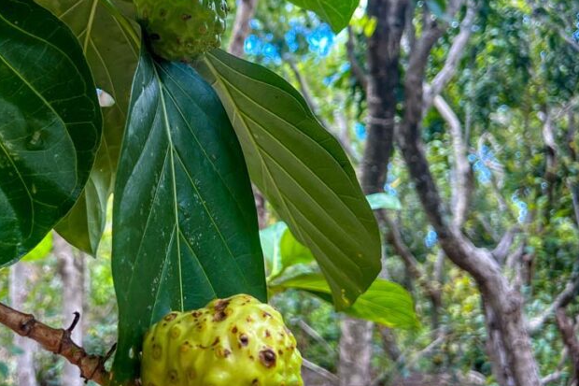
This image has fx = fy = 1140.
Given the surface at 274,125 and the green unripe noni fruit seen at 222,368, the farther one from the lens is the surface at 274,125.
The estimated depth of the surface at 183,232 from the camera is 52 cm.
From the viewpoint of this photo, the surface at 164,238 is 50 cm away.
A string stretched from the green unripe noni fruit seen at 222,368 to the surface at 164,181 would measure 10 cm.
